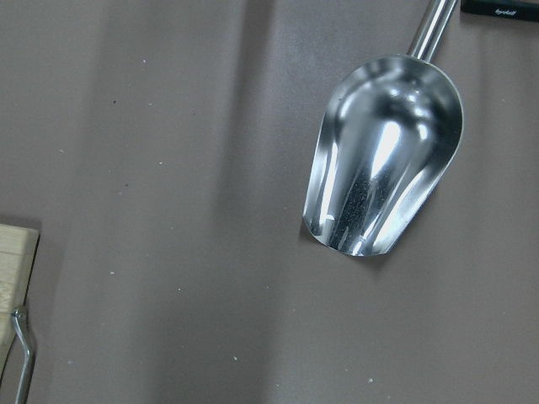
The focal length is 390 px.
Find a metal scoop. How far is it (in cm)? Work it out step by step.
Location: (392, 128)
Opposite edges: (328, 103), (457, 145)
Span in the image = sqrt((457 - 328)^2 + (145 - 103)^2) = 136 px
Actual span ≈ 9.7 cm
Distance = focal length * actual span / span in the image = 390 * 9.7 / 136 = 27.8 cm
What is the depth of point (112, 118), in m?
0.33
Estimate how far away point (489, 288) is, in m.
0.30
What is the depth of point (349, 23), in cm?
33.4
